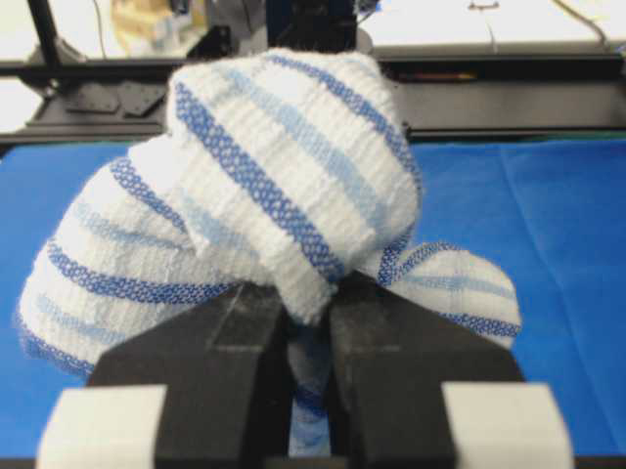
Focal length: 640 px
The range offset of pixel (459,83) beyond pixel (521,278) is 24.7 cm.
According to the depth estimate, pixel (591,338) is 45.6 cm from the camera.
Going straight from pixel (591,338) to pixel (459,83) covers 39.2 cm.
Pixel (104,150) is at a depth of 65.2 cm.
